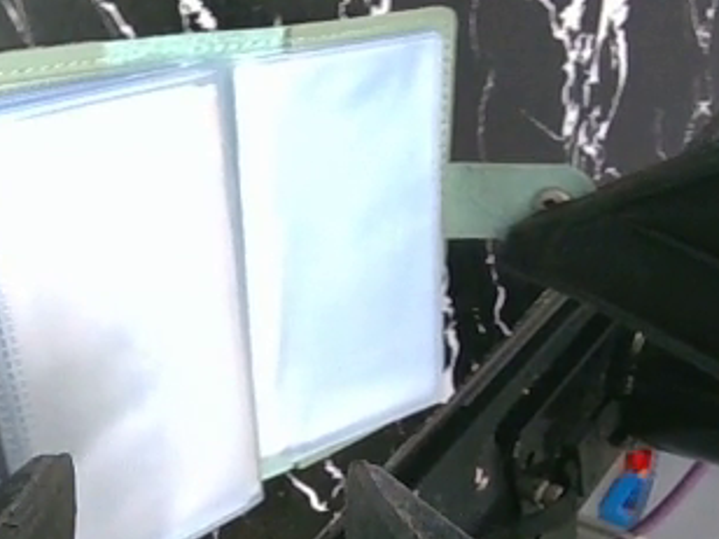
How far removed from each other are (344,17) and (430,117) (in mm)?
31

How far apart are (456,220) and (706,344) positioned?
0.072m

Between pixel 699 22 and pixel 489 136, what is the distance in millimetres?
166

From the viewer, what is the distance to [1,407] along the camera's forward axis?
153mm

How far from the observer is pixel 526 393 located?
1.110 ft

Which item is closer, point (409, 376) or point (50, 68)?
point (50, 68)

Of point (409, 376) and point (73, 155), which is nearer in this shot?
point (73, 155)

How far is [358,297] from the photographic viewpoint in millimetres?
224

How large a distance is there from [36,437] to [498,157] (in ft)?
0.596

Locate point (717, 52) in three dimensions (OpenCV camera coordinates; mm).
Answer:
(152, -92, 433)

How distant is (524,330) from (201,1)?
0.598 ft

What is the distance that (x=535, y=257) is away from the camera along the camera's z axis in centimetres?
25.7

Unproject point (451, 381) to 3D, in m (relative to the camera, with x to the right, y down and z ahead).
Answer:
(0.029, 0.036, 0.295)

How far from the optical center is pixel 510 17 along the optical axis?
0.945 ft

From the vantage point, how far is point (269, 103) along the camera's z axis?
19.3 cm

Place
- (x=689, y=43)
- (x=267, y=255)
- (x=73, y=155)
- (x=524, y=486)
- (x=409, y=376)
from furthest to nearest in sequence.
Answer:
(x=689, y=43), (x=524, y=486), (x=409, y=376), (x=267, y=255), (x=73, y=155)

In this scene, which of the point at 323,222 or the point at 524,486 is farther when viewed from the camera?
the point at 524,486

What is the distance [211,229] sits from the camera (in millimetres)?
183

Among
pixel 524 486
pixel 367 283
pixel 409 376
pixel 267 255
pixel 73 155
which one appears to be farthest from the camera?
pixel 524 486

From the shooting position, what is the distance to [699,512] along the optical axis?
556mm

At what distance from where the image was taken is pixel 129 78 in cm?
16.8

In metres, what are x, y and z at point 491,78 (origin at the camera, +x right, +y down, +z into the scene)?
(0.037, -0.055, 0.285)

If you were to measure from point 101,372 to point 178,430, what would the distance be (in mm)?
24
